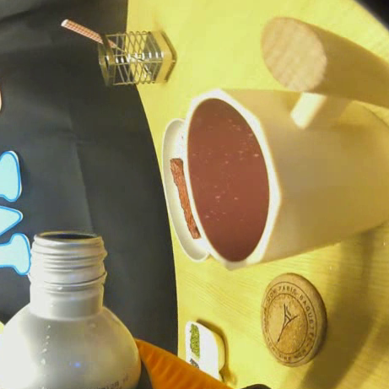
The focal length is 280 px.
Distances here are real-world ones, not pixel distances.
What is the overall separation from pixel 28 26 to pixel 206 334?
1056mm

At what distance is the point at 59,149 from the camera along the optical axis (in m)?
0.627

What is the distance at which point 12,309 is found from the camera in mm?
520

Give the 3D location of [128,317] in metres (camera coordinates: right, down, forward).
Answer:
(-0.140, 0.345, 0.606)

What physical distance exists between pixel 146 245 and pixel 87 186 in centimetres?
21.5

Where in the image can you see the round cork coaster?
(294, 319)

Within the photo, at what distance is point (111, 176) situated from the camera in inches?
25.57

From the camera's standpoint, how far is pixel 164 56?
38.5 centimetres

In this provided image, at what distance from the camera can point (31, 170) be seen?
1.960 feet

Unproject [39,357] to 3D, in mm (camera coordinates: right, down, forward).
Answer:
(-46, 64, 67)

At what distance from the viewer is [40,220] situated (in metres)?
0.581

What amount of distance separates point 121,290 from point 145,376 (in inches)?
22.42

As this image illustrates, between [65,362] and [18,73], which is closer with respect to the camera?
[65,362]

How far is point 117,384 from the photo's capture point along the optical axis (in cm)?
7.8

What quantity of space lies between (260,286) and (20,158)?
2.098 ft

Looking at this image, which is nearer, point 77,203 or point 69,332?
point 69,332

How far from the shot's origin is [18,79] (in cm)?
63.6

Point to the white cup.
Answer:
(327,177)

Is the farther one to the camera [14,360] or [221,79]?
[221,79]
